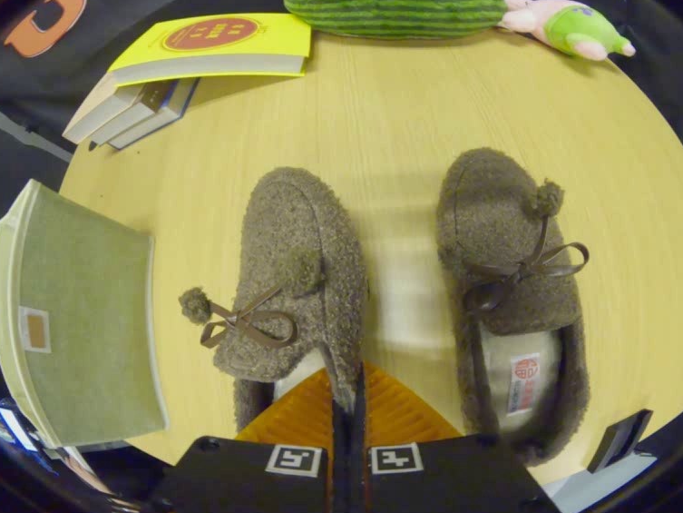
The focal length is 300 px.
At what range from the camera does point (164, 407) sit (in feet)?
0.850

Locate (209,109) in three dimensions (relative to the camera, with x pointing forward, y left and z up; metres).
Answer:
(0.339, 0.187, 0.235)

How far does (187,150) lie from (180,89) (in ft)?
0.479

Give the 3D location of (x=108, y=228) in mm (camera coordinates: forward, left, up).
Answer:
(231, 235, 32)

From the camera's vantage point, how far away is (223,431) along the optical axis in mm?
248

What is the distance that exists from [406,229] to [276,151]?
16.8 centimetres

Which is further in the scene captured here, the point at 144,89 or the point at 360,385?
the point at 144,89

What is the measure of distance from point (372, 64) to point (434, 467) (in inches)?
15.92

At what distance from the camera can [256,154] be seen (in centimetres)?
29.9

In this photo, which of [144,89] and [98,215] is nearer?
[98,215]

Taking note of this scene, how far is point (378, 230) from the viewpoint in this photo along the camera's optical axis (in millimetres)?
251

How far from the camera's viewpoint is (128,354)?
0.230m

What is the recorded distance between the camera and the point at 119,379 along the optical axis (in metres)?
0.207

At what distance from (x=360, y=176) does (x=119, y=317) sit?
287mm

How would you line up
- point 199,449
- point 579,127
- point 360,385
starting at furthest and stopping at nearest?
point 579,127 → point 360,385 → point 199,449

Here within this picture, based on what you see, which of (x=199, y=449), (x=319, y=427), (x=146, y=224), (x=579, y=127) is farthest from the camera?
(x=146, y=224)

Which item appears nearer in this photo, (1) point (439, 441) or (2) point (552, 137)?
(1) point (439, 441)

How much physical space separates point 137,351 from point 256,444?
0.263m

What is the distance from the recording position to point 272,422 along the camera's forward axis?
0.090 metres

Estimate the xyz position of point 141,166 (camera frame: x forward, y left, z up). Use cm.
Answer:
(35.6, 30.3, 15.5)

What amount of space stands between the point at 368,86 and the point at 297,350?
31.2 cm

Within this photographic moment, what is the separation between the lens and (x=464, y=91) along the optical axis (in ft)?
0.832

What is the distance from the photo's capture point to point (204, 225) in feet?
0.980
